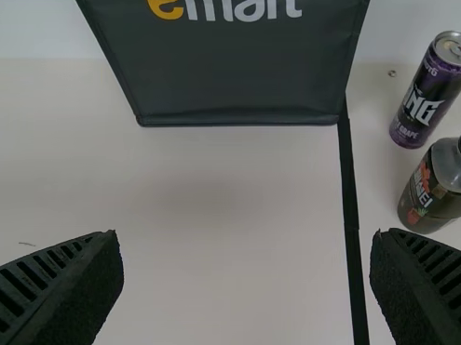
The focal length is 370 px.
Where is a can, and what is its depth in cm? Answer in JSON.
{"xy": [453, 56], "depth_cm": 39.3}
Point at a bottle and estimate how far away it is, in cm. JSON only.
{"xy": [456, 174], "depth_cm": 35.5}
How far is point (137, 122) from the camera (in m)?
0.523
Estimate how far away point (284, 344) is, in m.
0.408
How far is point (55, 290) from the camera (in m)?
0.083
